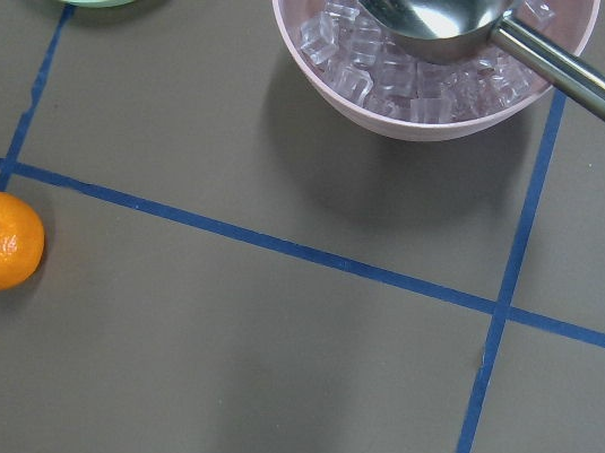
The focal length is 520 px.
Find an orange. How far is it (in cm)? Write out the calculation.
Pixel: (7, 228)
Edges: (7, 193), (7, 287)
Size in the image = 287 - 193 = 94 px
Actual size ≈ 6.8 cm
Distance = focal length × actual size / size in the image = 520 × 6.8 / 94 = 37.6 cm
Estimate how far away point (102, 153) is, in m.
0.412
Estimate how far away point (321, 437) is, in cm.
37.7
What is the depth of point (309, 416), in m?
0.379
